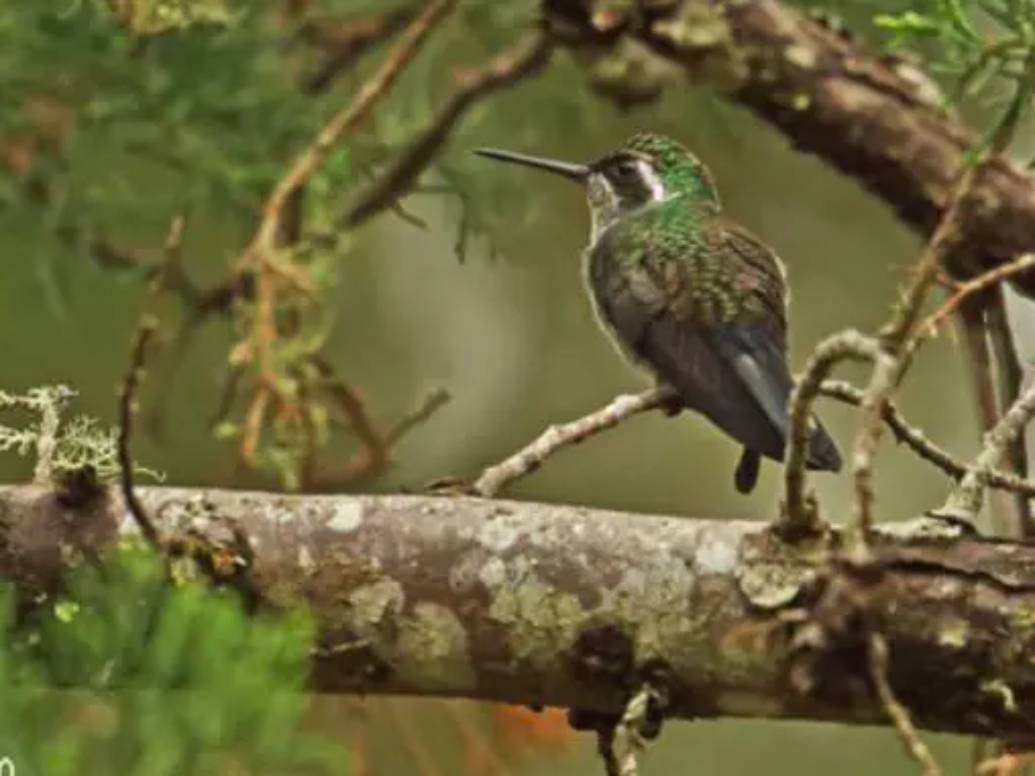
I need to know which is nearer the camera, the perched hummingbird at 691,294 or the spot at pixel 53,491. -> the spot at pixel 53,491
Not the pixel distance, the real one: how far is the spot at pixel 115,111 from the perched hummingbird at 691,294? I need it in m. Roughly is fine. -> 0.22 metres
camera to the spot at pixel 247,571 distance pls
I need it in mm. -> 794 millimetres
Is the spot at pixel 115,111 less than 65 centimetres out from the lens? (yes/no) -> no
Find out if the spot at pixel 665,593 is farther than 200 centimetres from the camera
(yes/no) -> no
